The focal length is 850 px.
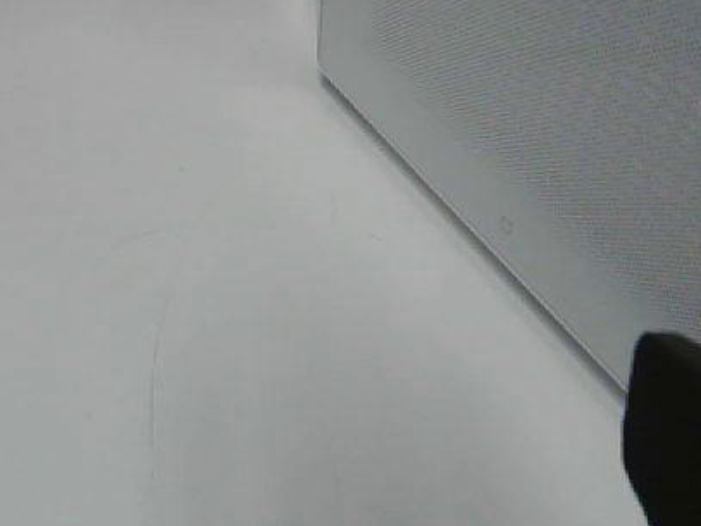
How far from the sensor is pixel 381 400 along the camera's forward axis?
40.4 cm

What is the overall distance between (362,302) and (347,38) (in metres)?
0.162

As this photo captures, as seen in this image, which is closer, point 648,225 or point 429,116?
point 648,225

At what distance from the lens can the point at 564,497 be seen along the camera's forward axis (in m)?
0.381

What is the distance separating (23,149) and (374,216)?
21.1cm

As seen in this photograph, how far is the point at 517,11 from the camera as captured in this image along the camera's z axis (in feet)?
1.195

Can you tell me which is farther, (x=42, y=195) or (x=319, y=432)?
(x=42, y=195)

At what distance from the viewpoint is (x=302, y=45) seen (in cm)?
56.8

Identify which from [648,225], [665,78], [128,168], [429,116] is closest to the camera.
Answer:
[665,78]

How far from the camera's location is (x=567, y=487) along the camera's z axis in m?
0.385

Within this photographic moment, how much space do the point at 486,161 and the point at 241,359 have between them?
15.6cm

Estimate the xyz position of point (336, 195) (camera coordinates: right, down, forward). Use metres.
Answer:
(-0.008, -0.038, 0.483)

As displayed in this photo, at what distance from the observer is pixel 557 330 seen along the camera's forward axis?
437mm

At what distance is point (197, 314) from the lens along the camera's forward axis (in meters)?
0.426

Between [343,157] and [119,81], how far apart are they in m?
0.156

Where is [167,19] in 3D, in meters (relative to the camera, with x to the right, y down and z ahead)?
(-0.127, -0.169, 0.577)

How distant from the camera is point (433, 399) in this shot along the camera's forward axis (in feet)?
1.334

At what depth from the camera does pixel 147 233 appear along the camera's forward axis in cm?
45.7

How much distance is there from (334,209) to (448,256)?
68 mm

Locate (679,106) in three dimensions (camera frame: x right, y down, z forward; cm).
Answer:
(11.8, -5.7, 31.4)

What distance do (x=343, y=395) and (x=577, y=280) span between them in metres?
0.122

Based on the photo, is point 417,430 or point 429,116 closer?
point 417,430

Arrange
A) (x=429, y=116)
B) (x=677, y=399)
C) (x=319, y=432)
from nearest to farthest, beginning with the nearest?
(x=677, y=399) < (x=319, y=432) < (x=429, y=116)
